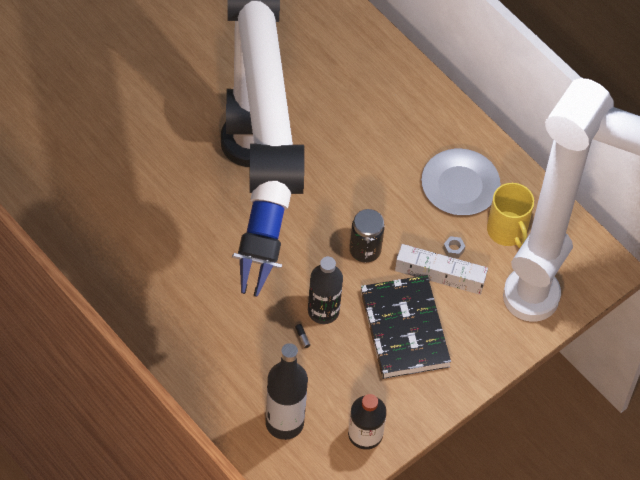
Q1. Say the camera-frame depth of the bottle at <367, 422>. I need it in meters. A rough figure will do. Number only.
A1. 4.1

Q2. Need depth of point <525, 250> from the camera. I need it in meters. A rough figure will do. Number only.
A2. 4.2

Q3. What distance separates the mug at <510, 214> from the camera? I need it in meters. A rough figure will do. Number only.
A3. 4.5

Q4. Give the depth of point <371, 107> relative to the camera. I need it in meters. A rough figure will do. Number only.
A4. 4.6

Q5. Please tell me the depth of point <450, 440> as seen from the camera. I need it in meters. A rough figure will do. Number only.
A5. 5.0

